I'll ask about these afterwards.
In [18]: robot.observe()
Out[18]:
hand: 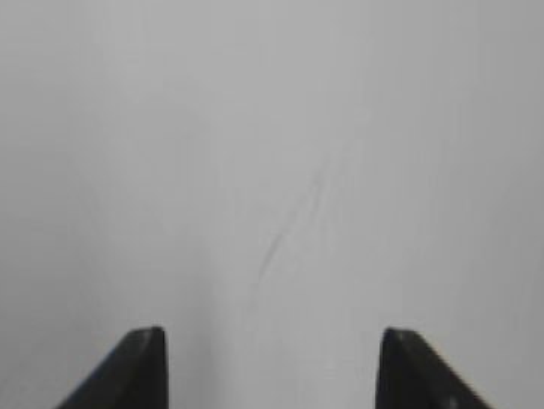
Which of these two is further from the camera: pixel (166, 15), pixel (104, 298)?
pixel (166, 15)

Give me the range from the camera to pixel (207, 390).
8.1 inches

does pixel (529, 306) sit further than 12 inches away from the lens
nope

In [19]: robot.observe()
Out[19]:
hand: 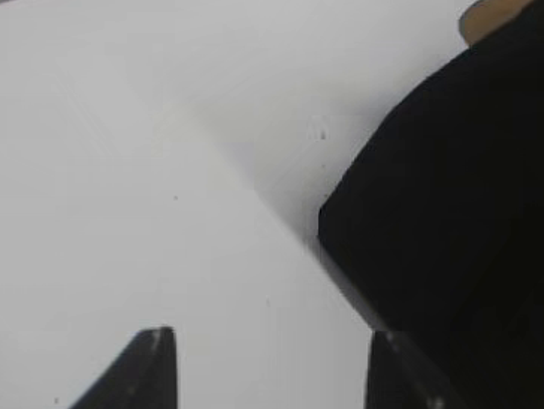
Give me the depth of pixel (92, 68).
14.8 inches

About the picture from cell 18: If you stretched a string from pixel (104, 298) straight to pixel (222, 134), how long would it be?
2.5 inches

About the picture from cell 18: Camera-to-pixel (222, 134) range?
9.2 inches

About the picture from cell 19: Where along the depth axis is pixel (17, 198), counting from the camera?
12.2 inches

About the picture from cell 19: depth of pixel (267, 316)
12.2 inches

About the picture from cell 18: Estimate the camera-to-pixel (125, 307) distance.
8.3 inches

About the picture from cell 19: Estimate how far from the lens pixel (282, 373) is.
11.7 inches

